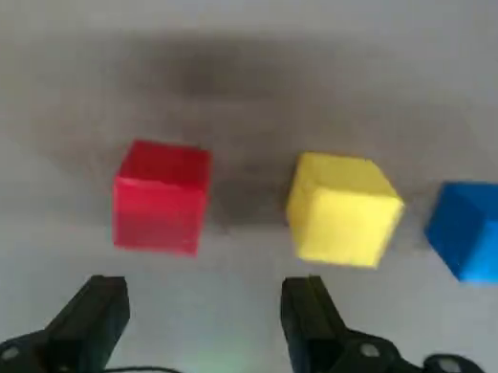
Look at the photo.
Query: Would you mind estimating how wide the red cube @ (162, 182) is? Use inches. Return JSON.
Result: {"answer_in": 1.9}
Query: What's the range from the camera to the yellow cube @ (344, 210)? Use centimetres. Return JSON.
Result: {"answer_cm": 20.5}
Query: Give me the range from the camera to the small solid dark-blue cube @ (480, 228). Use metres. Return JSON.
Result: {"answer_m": 0.218}
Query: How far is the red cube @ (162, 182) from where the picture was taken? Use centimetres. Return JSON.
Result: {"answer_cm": 18.9}
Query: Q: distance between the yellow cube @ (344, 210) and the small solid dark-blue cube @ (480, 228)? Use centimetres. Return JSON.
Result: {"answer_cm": 8.7}
